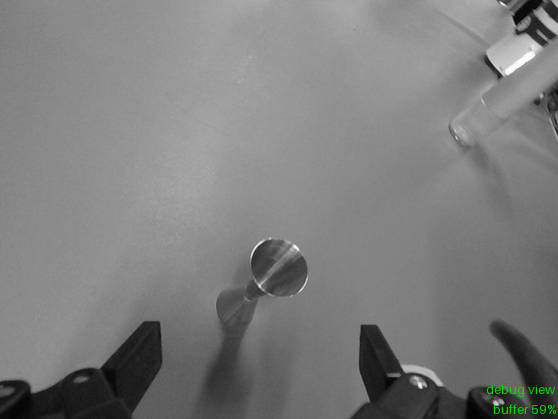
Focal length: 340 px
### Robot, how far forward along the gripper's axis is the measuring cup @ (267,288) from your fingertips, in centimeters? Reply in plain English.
Estimated 9.3 centimetres.

